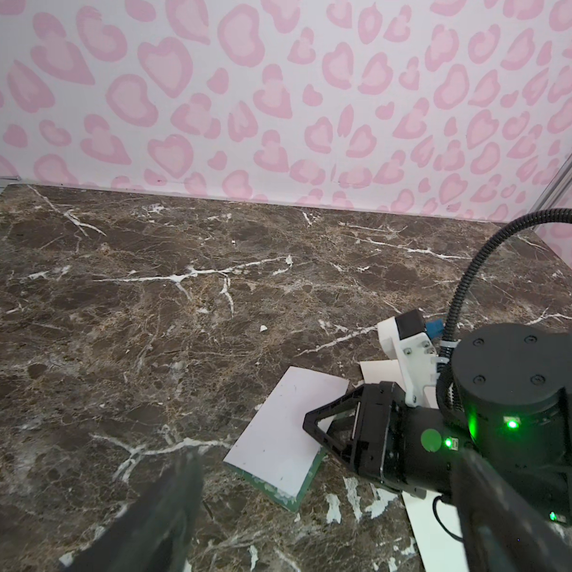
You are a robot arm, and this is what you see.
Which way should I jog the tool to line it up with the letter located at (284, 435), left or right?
Looks like left.
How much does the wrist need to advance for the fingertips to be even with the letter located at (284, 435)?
18 centimetres more.
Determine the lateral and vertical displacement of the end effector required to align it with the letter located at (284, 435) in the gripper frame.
You'd move 4 centimetres to the left and 20 centimetres down.
